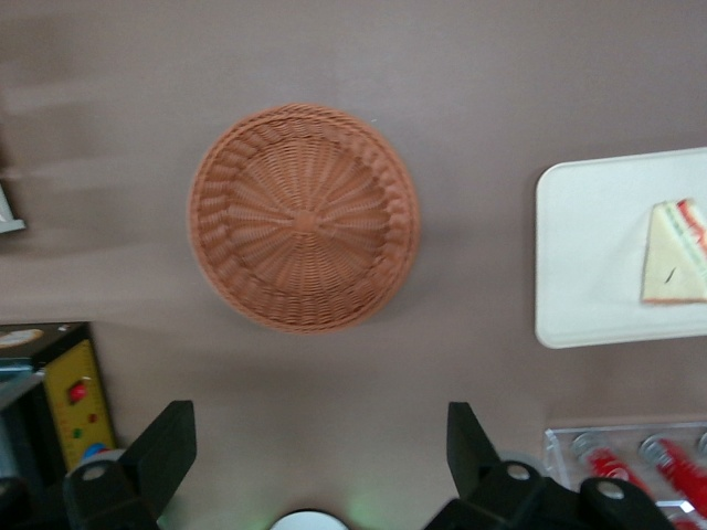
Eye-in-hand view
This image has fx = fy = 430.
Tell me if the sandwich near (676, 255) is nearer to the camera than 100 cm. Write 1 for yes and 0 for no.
1
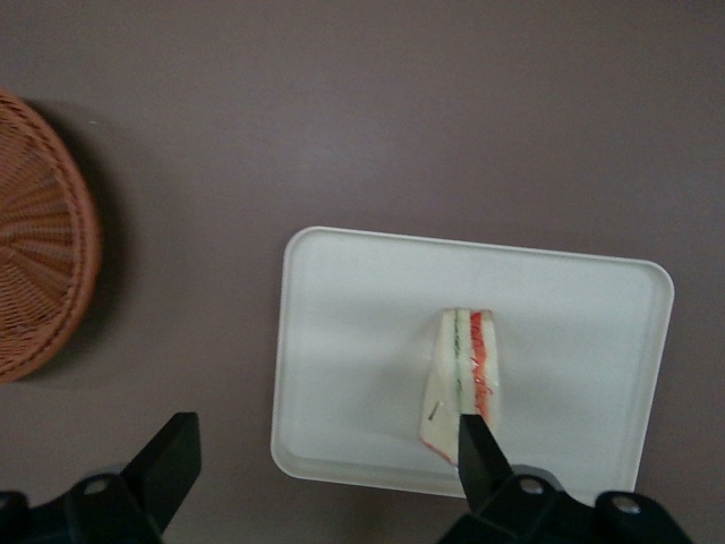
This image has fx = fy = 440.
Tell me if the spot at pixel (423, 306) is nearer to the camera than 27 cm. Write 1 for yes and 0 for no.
0
